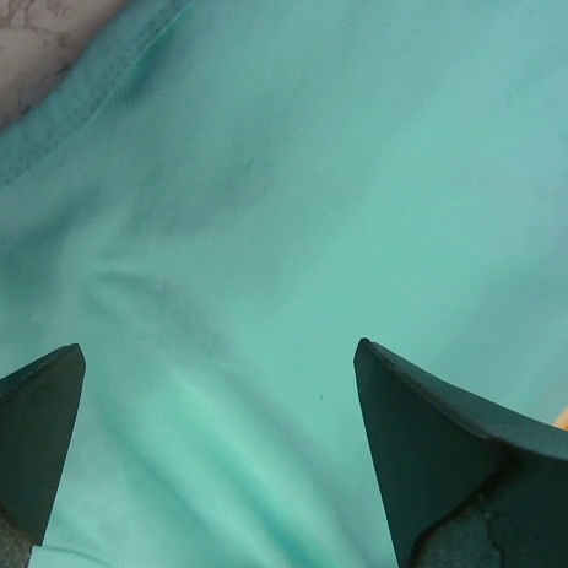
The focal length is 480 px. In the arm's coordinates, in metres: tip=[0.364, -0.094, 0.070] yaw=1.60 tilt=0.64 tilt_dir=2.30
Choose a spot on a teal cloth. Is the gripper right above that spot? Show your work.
Teal cloth: at (257, 184)
Going straight down, the gripper lands at: (151, 289)
Offset right in the image ~ 0.049 m
Offset up in the image ~ 0.035 m
Image right, in the arm's axes = (cos(yaw), sin(yaw)) = (cos(1.60), sin(1.60)) = (-0.029, 1.000)
Image up, in the arm's axes = (-sin(yaw), cos(yaw)) = (-1.000, -0.029)
Move = offset right * image right + offset up * image up = 0.049 * (-0.029, 1.000) + 0.035 * (-1.000, -0.029) = (-0.036, 0.048) m
Goal = tip + move = (0.364, -0.094) + (-0.036, 0.048) = (0.328, -0.046) m
Distance to move = sqrt((-0.036)**2 + 0.048**2) = 0.060 m
Lined up (within 0.02 m)? 0.060 >= 0.02, so no
